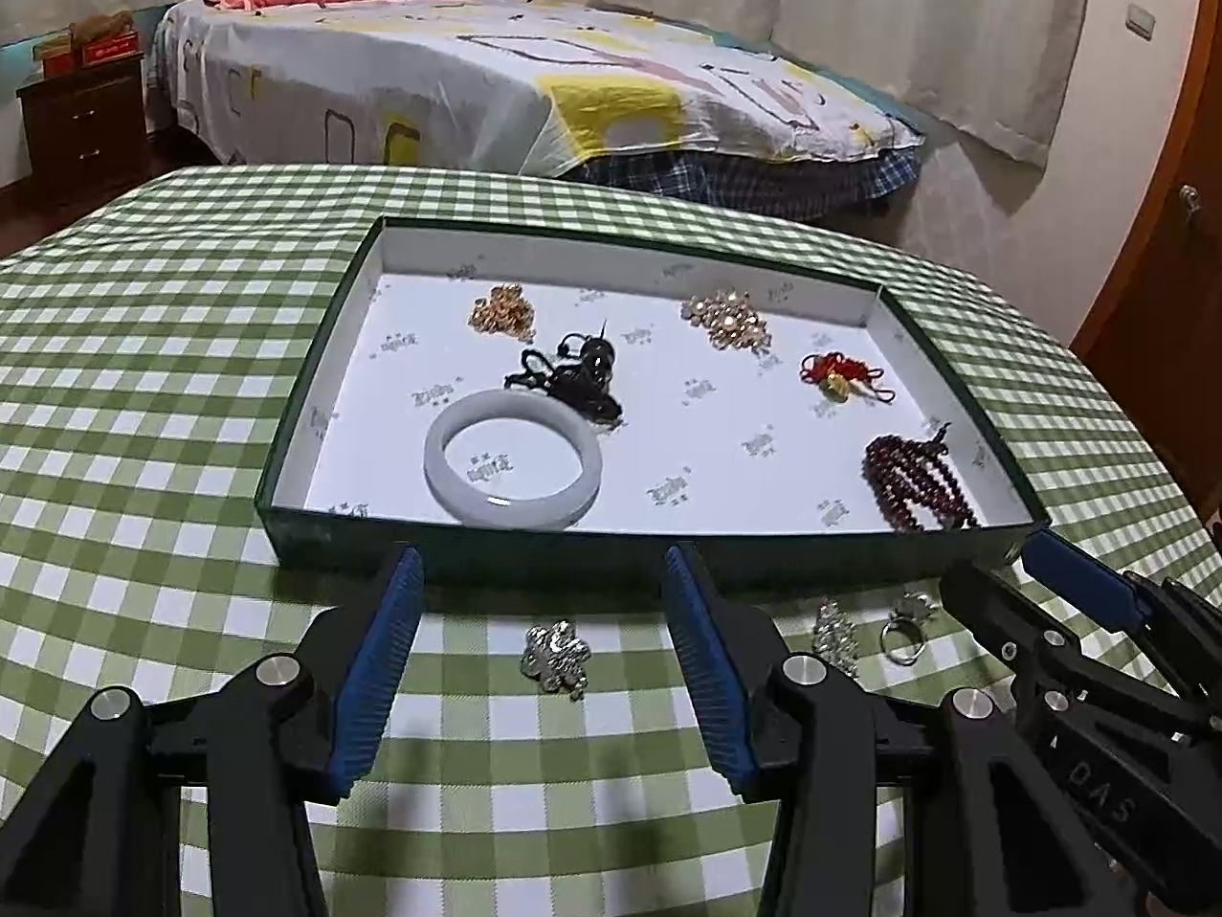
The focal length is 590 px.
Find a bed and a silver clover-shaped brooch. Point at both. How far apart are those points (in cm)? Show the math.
Bed: at (506, 72), depth ~ 54.6 cm
Silver clover-shaped brooch: at (556, 656), depth ~ 16.9 cm
Offset across the image ~ 43.0 cm
Depth offset = 54.6 - 16.9 = 37.7 cm
Total distance = sqrt(offset across the image**2 + depth offset**2) = sqrt(43.0**2 + 37.7**2) = 57.2 cm
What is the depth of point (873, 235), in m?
1.60
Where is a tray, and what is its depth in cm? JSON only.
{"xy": [621, 550], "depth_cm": 17.7}
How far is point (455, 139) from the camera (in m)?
0.62
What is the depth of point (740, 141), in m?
0.77
